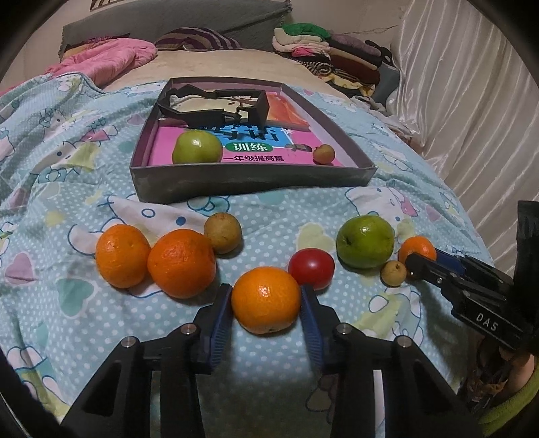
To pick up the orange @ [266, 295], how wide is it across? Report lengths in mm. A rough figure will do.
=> Approximately 37 mm.
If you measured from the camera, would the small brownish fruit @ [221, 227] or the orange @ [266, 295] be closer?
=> The orange.
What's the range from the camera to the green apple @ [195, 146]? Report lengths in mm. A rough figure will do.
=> Approximately 133 mm.
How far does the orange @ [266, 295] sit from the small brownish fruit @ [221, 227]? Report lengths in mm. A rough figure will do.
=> Approximately 53 mm.
